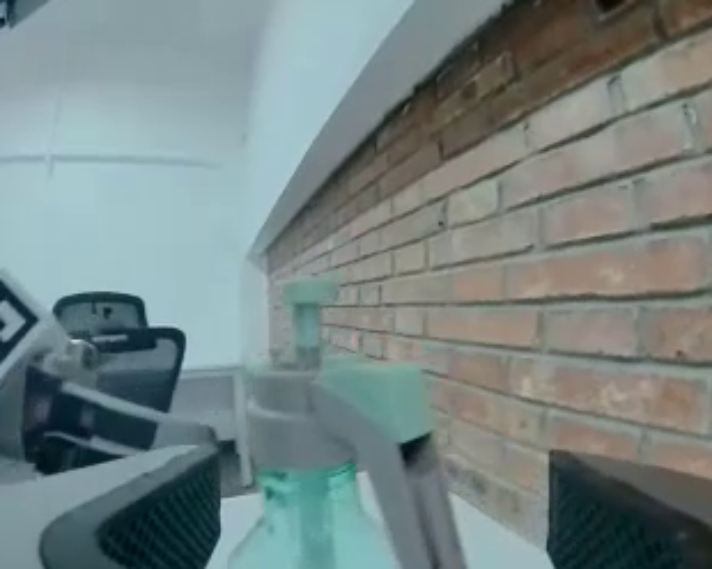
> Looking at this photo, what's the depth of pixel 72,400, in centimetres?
It's roughly 17.0 centimetres from the lens.
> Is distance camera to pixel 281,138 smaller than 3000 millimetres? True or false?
true
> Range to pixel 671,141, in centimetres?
It's 22.4 centimetres away.
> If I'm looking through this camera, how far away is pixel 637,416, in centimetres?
25.1 centimetres or so.
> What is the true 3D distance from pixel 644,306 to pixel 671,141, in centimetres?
Best guess: 15.2 centimetres.
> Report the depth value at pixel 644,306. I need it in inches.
Maybe 10.0 inches.
